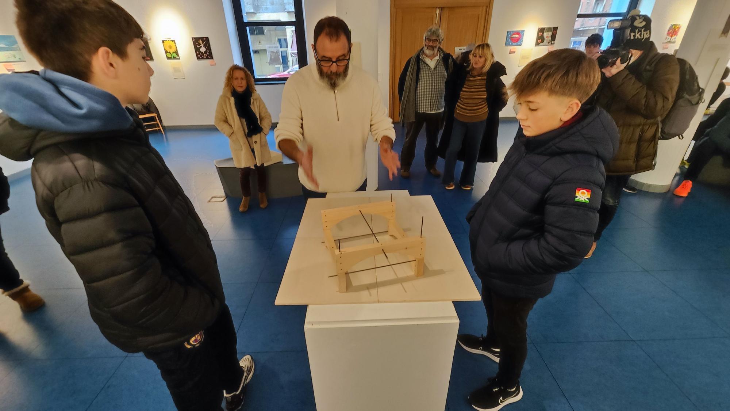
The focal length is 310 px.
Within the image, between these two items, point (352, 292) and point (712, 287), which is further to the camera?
point (712, 287)

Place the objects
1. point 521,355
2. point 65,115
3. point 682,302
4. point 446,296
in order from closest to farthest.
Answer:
point 65,115 → point 446,296 → point 521,355 → point 682,302

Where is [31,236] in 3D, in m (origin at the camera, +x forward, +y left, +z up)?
(2.98, 3.22, -0.30)

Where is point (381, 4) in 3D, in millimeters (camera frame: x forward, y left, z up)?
(5562, -305, 3607)

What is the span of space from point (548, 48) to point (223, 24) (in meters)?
6.43

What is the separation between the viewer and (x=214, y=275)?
43.4 inches

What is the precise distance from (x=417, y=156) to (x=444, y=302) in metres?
3.95

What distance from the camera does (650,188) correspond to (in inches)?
142

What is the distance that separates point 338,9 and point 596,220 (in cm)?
253

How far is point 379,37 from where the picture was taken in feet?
19.5

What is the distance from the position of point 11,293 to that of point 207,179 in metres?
2.35

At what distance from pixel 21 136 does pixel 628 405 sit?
8.33 feet

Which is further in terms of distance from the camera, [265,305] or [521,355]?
[265,305]

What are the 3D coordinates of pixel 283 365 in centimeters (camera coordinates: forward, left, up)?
(178, 47, -92)

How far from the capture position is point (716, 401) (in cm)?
155

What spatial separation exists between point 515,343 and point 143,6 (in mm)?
7768

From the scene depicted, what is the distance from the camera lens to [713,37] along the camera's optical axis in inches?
114

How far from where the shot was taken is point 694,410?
1518 mm

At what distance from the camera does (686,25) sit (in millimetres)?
5953

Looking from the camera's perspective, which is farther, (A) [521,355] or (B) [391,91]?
(B) [391,91]

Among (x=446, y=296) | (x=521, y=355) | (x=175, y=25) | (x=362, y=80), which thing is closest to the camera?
(x=446, y=296)

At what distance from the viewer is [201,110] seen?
6648 mm

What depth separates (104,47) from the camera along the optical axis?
73 cm
